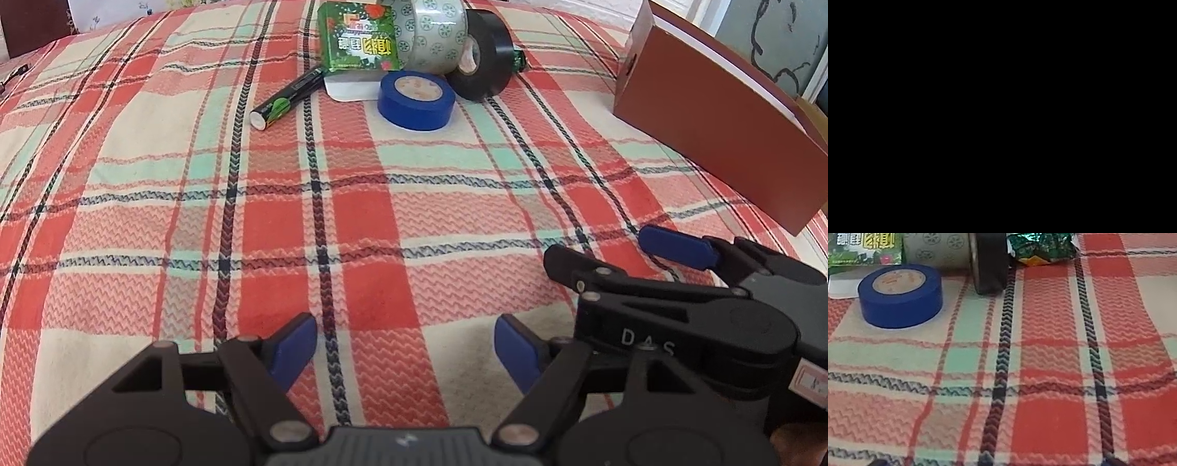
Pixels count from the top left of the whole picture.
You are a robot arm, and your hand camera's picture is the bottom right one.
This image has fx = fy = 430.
**Question:** Does a 10 cm opening suffice to grasp the blue tape roll seen at (x=900, y=294) across its width? Answer yes or no.
**Answer:** Yes.

**Question:** How far from the camera would you say the black tape roll seen at (x=988, y=236) is? In cm, please. Number only.
**Answer:** 24.7

**Question:** camera to the blue tape roll seen at (x=900, y=294) distance pls
In cm, please. Number only.
**Answer:** 25.7

**Question:** What's the z-distance of the green foil packet seen at (x=1042, y=244) from the camera? In cm, please. Number only.
**Answer:** 30.2

